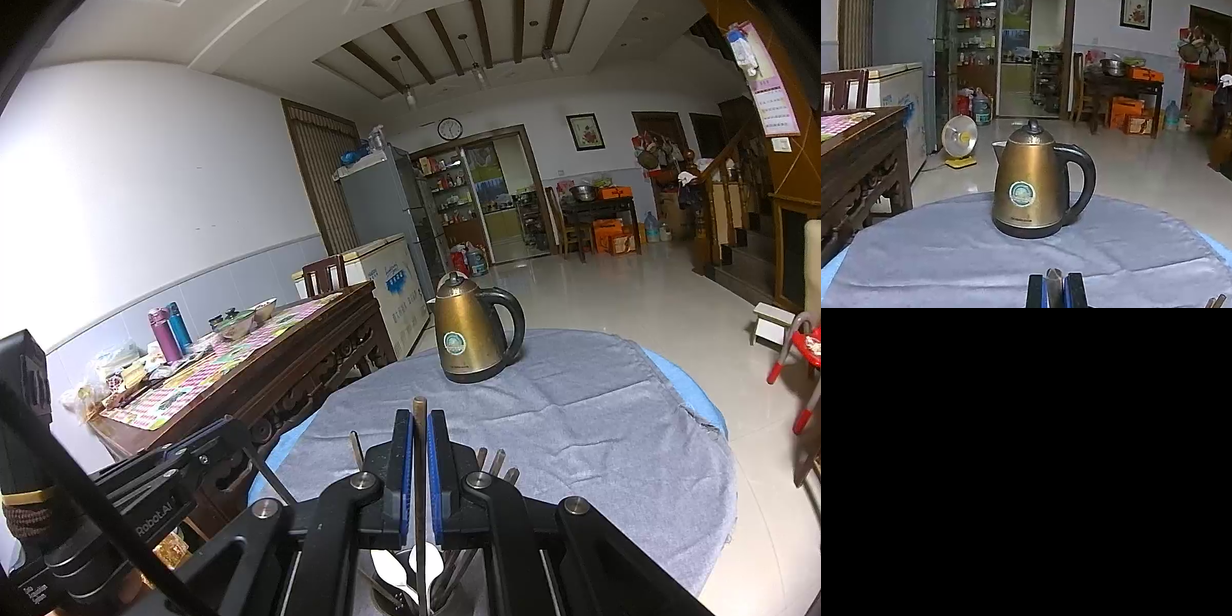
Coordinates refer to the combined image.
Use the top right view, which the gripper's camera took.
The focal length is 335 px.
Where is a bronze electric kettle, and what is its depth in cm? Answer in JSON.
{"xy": [1036, 189], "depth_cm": 66.7}
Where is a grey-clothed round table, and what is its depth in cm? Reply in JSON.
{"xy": [940, 287], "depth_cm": 53.3}
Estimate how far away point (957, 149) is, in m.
2.726
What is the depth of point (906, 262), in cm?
58.5
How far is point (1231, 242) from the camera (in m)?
1.880
